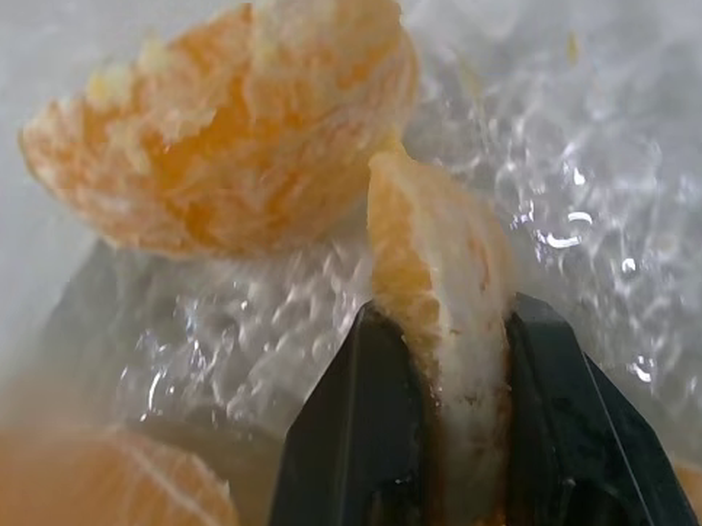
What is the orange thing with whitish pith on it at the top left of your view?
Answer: It is a peeled citrus segment.
Checking: how far is the segment seen at 442,291 from my camera right now?
Answer: approximately 2.7 in
Find the distance between pixel 387,387 and the camera.
Answer: approximately 2.6 in
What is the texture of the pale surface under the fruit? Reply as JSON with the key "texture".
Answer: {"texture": "bumpy and shiny"}
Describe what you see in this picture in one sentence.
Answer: My dark gripper jaws are holding a piece of peeled orange citrus, with more pieces lying nearby on a pale, shiny, bumpy surface.
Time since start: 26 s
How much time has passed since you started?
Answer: 26 seconds have passed since I started.
